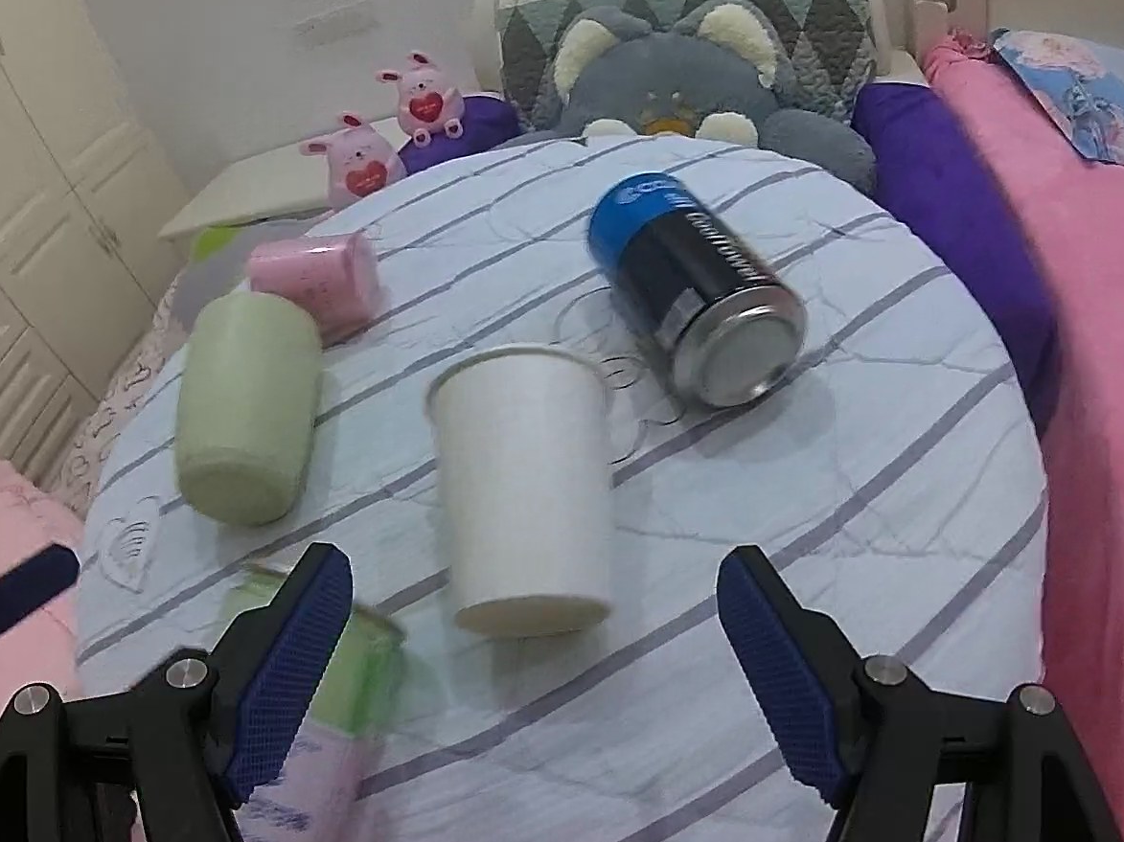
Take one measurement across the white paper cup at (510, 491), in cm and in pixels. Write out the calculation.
Physical size ≈ 5.5 cm
Edge pixels: (443, 500), (609, 480)
Apparent size = √((609 - 443)² + (500 - 480)²) = 167 px
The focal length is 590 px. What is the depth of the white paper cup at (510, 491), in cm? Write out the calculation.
Distance from the camera = focal length × physical size / apparent size = 590 × 5.5 / 167 = 19.4 cm
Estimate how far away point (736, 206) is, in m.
0.332
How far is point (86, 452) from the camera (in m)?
1.138
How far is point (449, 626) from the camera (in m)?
0.213
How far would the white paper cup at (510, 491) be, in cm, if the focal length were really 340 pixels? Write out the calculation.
Distance from the camera = focal length × physical size / apparent size = 340 × 5.5 / 167 = 11.2 cm
